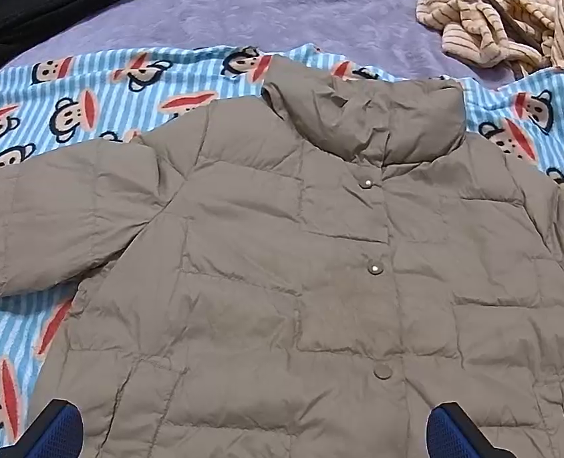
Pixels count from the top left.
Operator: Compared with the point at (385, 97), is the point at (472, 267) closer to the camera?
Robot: yes
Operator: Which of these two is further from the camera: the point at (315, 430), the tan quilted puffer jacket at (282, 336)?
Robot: the tan quilted puffer jacket at (282, 336)
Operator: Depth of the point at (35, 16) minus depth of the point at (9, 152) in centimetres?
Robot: 11.9 cm
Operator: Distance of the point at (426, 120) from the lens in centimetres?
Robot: 42.9 cm
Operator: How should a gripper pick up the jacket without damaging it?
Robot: Pinch a fabric fold gently, avoiding the snaps
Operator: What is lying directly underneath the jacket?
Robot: A blue striped monkey-print blanket
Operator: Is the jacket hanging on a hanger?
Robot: No, it's laid out flat
